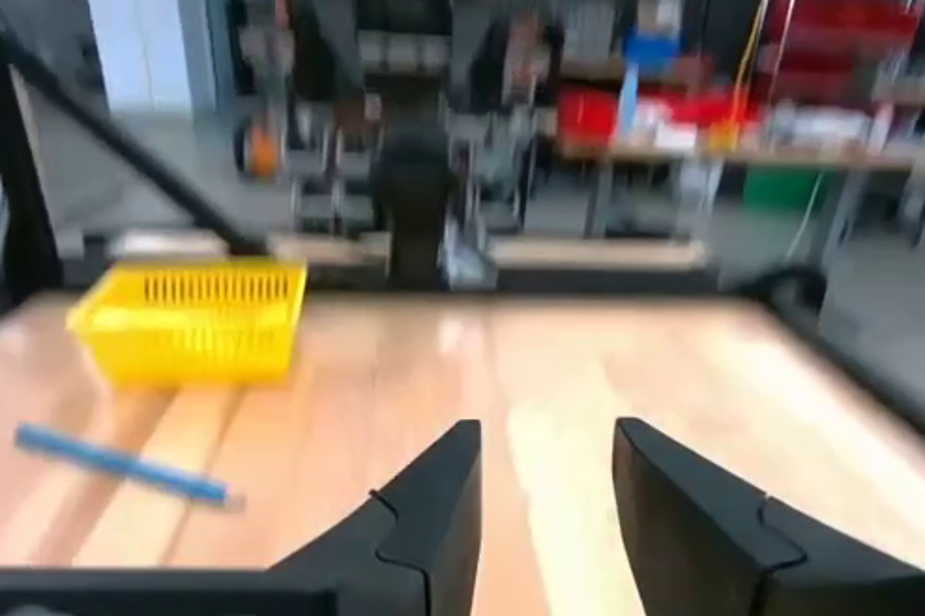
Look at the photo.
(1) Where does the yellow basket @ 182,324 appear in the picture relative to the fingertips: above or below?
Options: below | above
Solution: above
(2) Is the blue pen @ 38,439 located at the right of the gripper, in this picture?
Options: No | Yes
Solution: No
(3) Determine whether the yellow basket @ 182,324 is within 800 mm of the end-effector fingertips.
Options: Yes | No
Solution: Yes
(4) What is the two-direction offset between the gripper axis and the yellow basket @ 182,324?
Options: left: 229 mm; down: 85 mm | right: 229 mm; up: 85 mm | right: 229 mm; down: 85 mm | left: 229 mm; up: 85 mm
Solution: left: 229 mm; down: 85 mm
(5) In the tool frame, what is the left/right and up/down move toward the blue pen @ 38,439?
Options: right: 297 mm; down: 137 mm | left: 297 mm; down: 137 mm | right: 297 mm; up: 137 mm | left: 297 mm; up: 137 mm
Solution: left: 297 mm; down: 137 mm
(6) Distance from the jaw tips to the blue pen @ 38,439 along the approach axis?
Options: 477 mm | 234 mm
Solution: 234 mm
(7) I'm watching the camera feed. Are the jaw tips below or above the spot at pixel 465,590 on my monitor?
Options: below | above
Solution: above
